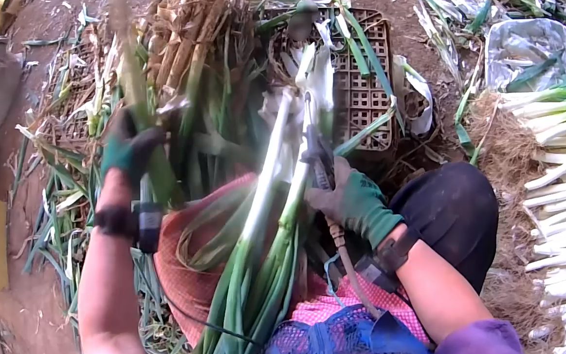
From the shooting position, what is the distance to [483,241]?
1.153 feet

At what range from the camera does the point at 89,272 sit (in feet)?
0.97

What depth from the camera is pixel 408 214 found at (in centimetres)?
44.2

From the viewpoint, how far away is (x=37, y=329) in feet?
3.43

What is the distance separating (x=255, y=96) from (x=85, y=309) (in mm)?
522

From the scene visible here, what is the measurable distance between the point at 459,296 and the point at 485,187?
159 mm

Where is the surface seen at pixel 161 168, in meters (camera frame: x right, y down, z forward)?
(-0.193, -0.017, 0.450)

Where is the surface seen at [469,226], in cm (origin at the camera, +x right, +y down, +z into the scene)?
(26.3, 6.0, 35.6)

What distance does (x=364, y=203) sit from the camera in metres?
0.41

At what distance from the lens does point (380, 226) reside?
387mm

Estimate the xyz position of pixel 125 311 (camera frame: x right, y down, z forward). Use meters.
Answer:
(-0.195, 0.163, 0.307)

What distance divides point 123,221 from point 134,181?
0.06m

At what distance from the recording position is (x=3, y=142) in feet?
4.02

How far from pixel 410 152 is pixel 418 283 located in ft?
1.85

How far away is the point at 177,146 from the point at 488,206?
1.895ft

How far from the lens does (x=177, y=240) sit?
0.43 metres

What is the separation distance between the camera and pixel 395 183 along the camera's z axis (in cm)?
79.0
